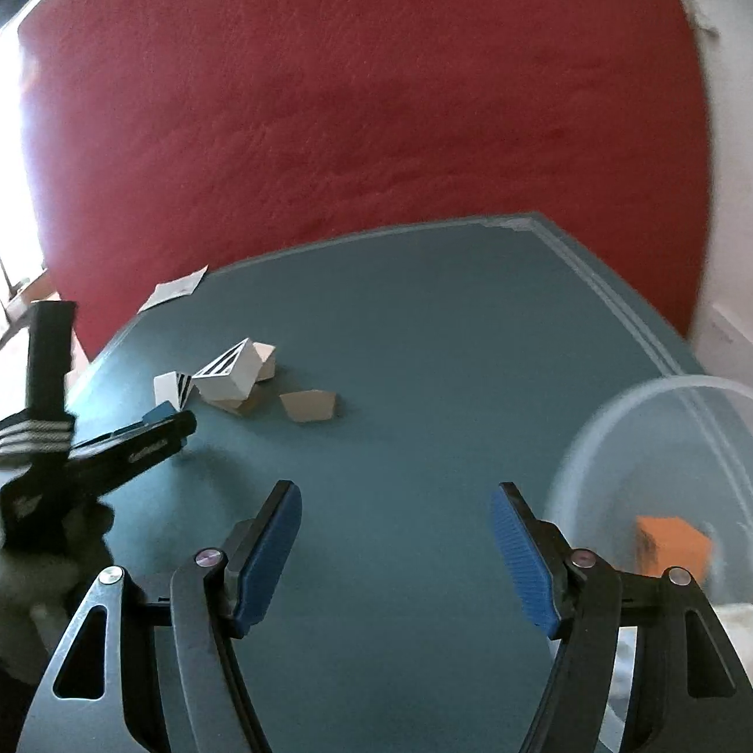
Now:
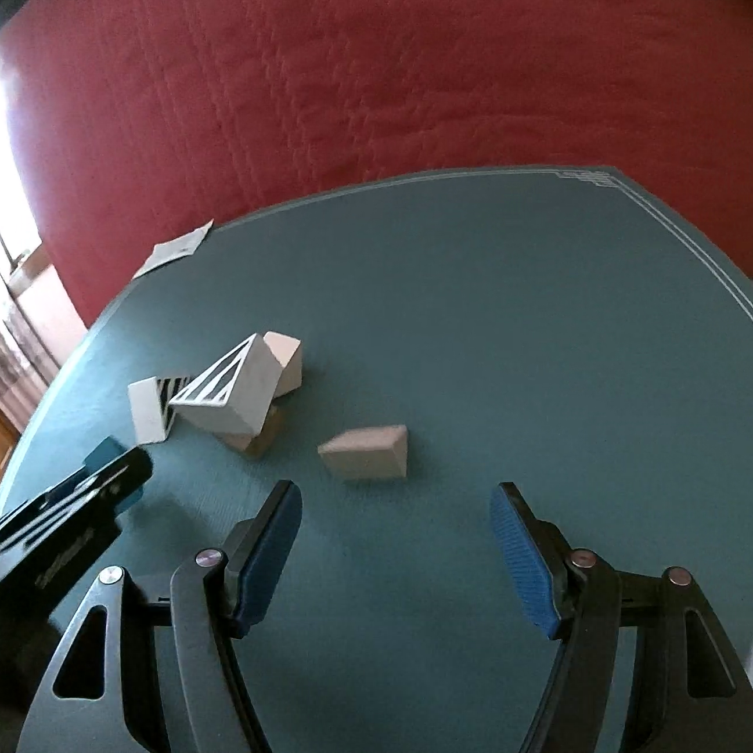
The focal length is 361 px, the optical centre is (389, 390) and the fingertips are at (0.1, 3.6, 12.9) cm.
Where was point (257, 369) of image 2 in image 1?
[247, 359]
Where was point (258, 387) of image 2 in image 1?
[247, 370]
